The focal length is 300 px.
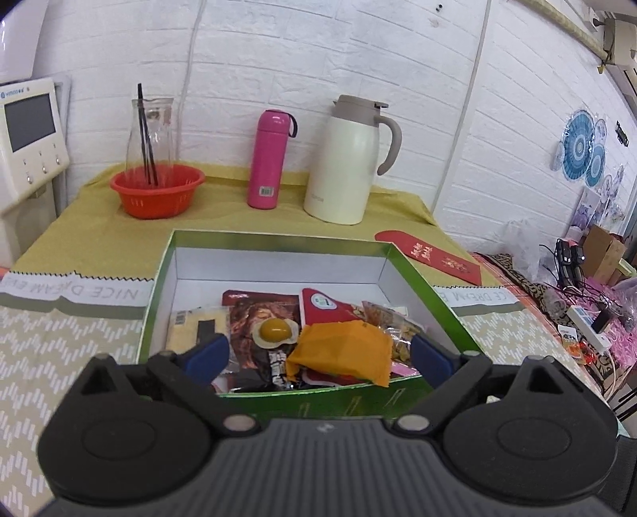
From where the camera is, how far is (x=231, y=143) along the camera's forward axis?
1.857 ft

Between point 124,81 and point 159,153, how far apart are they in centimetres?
23.0

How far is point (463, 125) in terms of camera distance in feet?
2.187

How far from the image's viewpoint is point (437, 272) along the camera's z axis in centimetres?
50.6

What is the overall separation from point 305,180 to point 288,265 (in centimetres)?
34.3

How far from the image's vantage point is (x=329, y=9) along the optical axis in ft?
1.479

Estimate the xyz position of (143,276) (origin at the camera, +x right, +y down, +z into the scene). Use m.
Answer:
(-0.231, 0.015, 0.319)

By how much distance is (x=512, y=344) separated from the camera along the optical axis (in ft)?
1.189

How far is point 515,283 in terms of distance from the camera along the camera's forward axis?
2.399 ft

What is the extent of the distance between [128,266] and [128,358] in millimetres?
158

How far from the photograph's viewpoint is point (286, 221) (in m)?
0.559

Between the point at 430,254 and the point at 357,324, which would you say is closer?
the point at 357,324

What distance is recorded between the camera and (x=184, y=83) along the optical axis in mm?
466

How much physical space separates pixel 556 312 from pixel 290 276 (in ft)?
2.501

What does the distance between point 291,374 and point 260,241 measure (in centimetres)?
16.6

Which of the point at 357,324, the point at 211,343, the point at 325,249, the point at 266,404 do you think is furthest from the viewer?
the point at 325,249

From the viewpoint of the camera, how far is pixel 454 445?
49mm

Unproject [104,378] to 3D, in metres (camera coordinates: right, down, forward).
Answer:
(-0.074, 0.038, 0.071)

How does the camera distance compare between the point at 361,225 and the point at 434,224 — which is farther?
the point at 434,224

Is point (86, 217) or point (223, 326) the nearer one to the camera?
point (223, 326)

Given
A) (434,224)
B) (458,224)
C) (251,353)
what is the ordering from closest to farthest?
1. (251,353)
2. (434,224)
3. (458,224)

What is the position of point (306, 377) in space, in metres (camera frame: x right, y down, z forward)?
(-0.017, 0.087, 0.217)

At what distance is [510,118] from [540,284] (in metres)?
0.525
